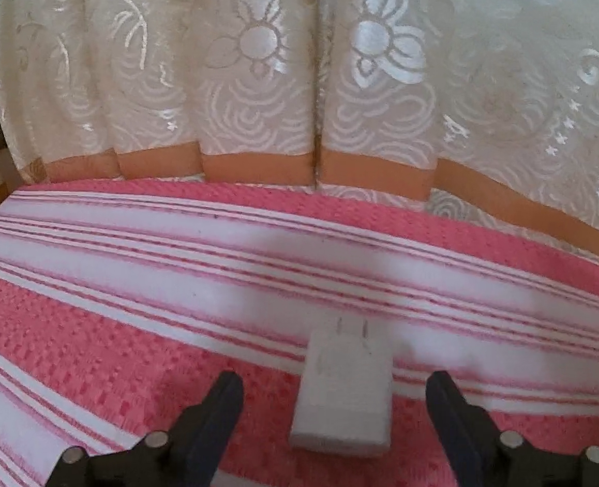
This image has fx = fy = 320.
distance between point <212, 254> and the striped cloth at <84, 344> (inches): 3.8
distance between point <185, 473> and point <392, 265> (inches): 6.6
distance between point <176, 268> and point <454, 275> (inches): 7.1
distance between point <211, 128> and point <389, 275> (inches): 6.7
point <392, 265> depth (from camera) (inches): 7.7
